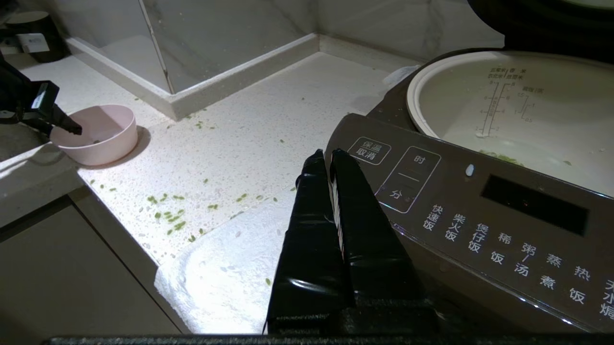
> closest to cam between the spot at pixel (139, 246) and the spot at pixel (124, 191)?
the spot at pixel (139, 246)
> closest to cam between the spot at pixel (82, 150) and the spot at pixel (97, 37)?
the spot at pixel (82, 150)
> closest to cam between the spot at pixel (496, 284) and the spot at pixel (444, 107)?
the spot at pixel (496, 284)
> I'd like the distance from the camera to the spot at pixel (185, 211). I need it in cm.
approx. 41.3 centimetres
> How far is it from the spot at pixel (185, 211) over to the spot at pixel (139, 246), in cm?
approx. 6.7 centimetres
